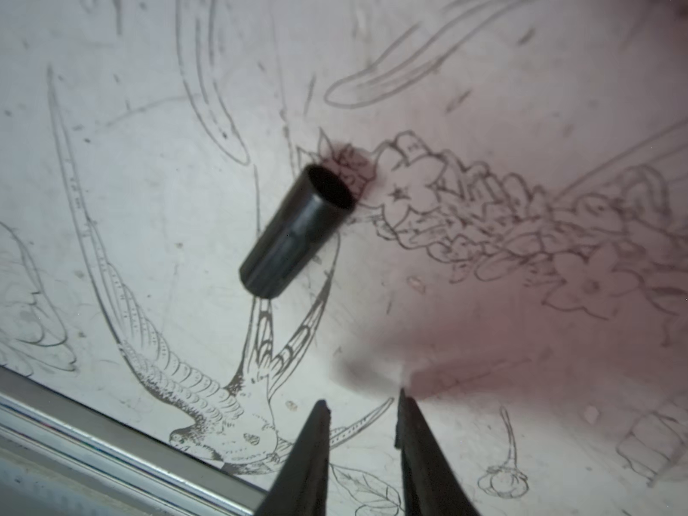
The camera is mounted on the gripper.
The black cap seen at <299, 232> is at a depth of 6.5 cm.
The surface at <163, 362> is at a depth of 12.6 cm.
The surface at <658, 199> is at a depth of 5.6 cm.
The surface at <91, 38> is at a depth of 6.8 cm.
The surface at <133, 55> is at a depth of 6.7 cm.
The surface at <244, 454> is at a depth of 15.1 cm.
